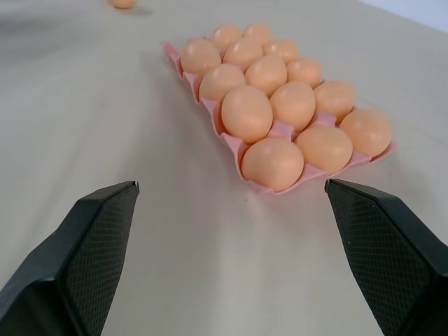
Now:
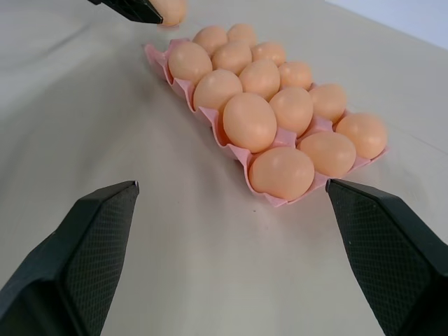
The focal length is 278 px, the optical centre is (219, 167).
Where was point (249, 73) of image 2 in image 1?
[255, 68]
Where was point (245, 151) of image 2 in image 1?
[238, 140]
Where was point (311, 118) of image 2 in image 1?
[313, 113]
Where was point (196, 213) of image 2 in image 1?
[188, 197]
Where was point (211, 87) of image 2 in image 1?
[214, 80]
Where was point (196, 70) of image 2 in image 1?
[204, 65]
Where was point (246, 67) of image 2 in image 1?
[254, 62]
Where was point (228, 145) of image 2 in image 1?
[222, 134]
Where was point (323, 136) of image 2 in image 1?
[321, 131]
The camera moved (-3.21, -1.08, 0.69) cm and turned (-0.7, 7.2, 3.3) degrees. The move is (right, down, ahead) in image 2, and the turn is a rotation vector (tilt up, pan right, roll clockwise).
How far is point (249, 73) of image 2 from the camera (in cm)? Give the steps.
In image 1: (255, 68)
Lens distortion: small
Without the rotation = (255, 68) rotated by (0.7, -7.2, -3.3) degrees = (214, 64)
Shift in x = 214 - 249 = -35 px
Pixels from centre = 214 - 219 = -5 px
Depth = (focal length * move right - pixels from centre * move ahead) / shift = (278 * (-3.21) - (-5) * 0.69) / (-35) = (-892.38 - (-3.45)) / (-35) = -888.93 / (-35) = 25.4 cm
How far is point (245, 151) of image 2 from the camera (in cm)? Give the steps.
In image 1: (238, 140)
Lens distortion: small
Without the rotation = (238, 140) rotated by (0.7, -7.2, -3.3) degrees = (201, 137)
Shift in x = 201 - 245 = -44 px
Pixels from centre = 201 - 219 = -18 px
Depth = (focal length * move right - pixels from centre * move ahead) / shift = (278 * (-3.21) - (-18) * 0.69) / (-44) = (-892.38 - (-12.42)) / (-44) = -879.96 / (-44) = 20.0 cm
